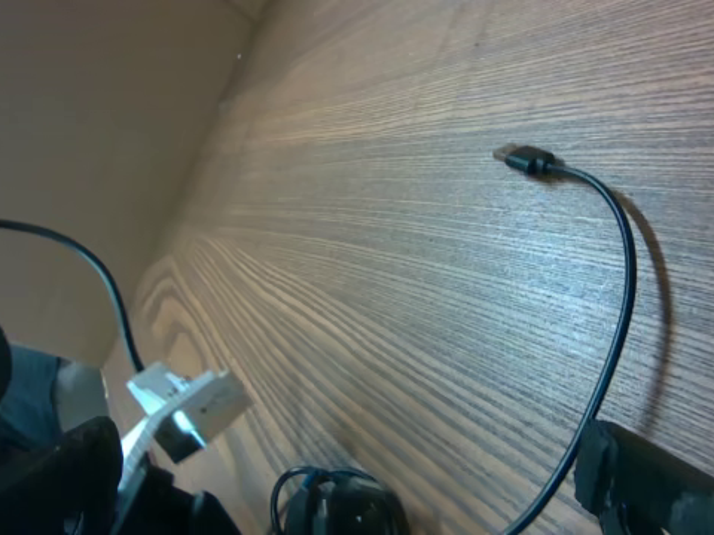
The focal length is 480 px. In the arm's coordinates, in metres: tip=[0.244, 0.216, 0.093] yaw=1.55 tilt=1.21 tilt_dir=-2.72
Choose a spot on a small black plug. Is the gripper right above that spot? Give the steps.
Small black plug: at (531, 161)
Spot straight below the gripper: (609, 496)
Gap right in the picture ~ 0.006 m (as if seen from straight overhead; perspective puts the point's pixel left of the landing spot)
Gap up in the picture ~ 0.142 m
Picture right, in the arm's axes = (cos(yaw), sin(yaw)) = (cos(1.55), sin(1.55)) = (0.021, 1.000)
Picture up, in the arm's axes = (-sin(yaw), cos(yaw)) = (-1.000, 0.021)
Move = gap right * picture right + gap up * picture up = 0.006 * (0.021, 1.000) + 0.142 * (-1.000, 0.021) = (-0.142, 0.009) m
Target = tip + move = (0.244, 0.216) + (-0.142, 0.009) = (0.102, 0.225) m
Length of the move = sqrt((-0.142)**2 + 0.009**2) = 0.142 m
Lined up (within 0.02 m)? 0.142 >= 0.02, so no
